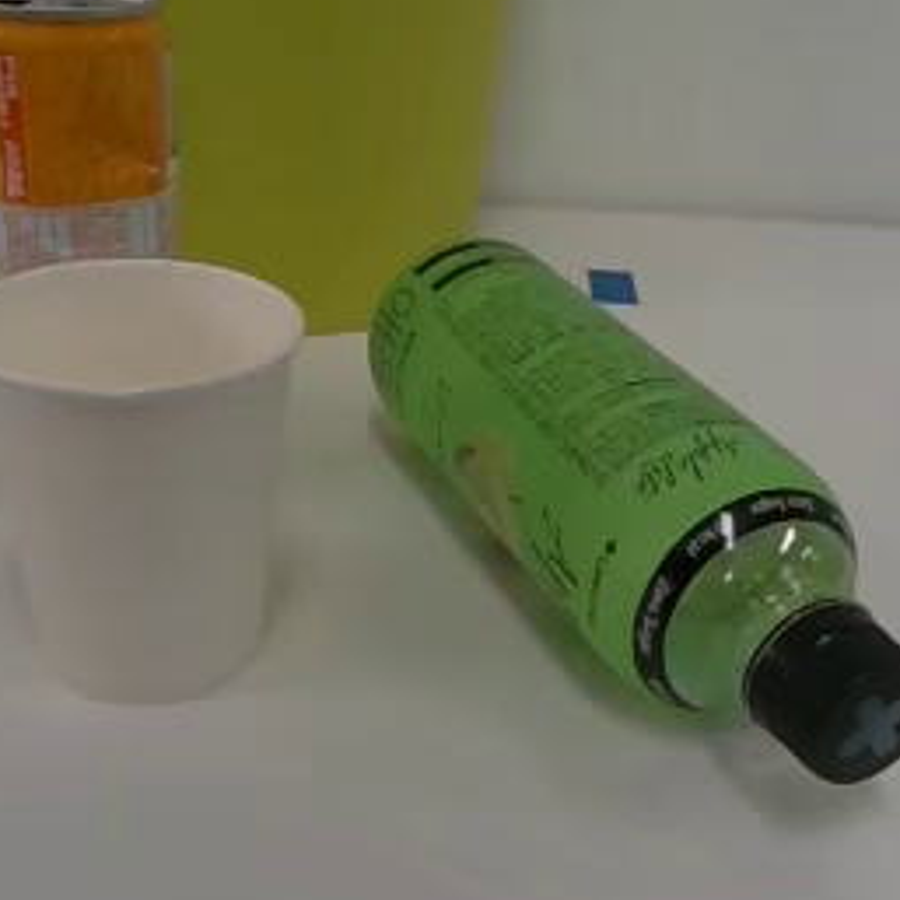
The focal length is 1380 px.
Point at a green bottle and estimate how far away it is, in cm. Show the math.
Location: (691, 555)
Edges: (562, 603), (745, 420)
Size in the image = sqrt((745 - 562)**2 + (603 - 420)**2) = 259 px
True size ~ 5.8 cm
Depth = focal length * true size / size in the image = 1380 * 5.8 / 259 = 30.9 cm
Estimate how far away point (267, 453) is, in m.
0.296
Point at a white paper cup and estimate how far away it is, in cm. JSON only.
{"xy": [138, 453], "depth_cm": 26.6}
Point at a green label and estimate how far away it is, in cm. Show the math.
Location: (576, 442)
Edges: (491, 527), (671, 365)
Size in the image = sqrt((671 - 491)**2 + (527 - 365)**2) = 242 px
True size ~ 6.0 cm
Depth = focal length * true size / size in the image = 1380 * 6.0 / 242 = 34.2 cm
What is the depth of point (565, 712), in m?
0.321
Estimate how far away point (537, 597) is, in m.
0.361
